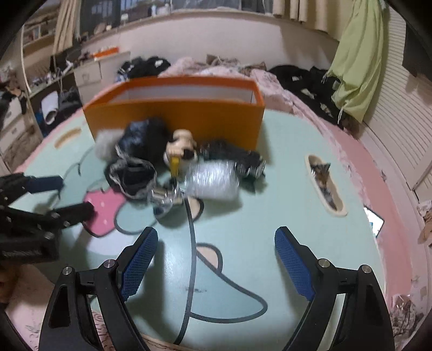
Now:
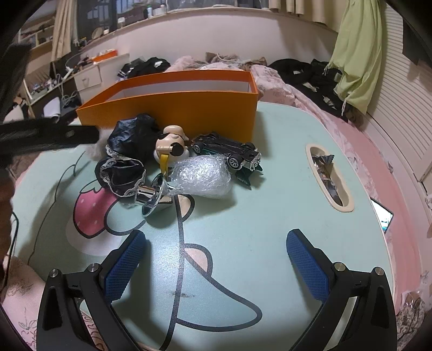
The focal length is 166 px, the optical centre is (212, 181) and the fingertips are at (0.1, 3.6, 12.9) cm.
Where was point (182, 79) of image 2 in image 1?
[187, 84]
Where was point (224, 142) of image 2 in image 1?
[232, 149]
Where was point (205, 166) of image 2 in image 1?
[217, 172]
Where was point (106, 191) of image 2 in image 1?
[115, 191]
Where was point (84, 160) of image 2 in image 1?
[90, 159]
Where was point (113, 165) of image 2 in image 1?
[125, 166]
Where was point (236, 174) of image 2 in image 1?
[242, 180]
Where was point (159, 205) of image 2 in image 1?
[172, 206]
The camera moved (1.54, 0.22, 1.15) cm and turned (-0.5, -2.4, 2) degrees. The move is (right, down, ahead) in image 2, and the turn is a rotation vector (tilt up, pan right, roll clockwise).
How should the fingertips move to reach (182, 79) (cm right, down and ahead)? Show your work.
In image 1: (187, 84)
Lens distortion: too large to triangulate
Estimated depth ≈ 25.1 cm
Right of the camera ≈ -5.4 cm
Down from the camera ≈ -18.0 cm
Offset = (right, down, depth) - fingertips = (-5.4, -18.0, 25.1) - (0.1, 3.6, 12.9) = (-5.5, -21.6, 12.2) cm
Between the fingers? no
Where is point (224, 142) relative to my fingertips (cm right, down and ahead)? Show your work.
In image 1: (232, 149)
Lens distortion: small
Corrected for the turn = (232, 149) rotated by (0.5, 2.4, -2) degrees = (238, 146)
Shift in x = 238 - 224 = 14 px
Pixels from centre = 238 - 212 = 26 px
Depth = (focal length · move right - pixels from centre · move ahead) / shift = (166 · 1.54 - 26 · 1.15) / 14 = (255.64 - 29.9) / 14 = 225.74 / 14 = 16.1 cm
Right of the camera = (x - centre x) · depth / focal length = (224 - 212) · 16.1 / 166 = 1.2 cm
Down from the camera = (y - centre y) · depth / focal length = (142 - 181) · 16.1 / 166 = -3.8 cm
Offset = (right, down, depth) - fingertips = (1.2, -3.8, 16.1) - (0.1, 3.6, 12.9) = (1.1, -7.4, 3.2) cm
Between the fingers? no
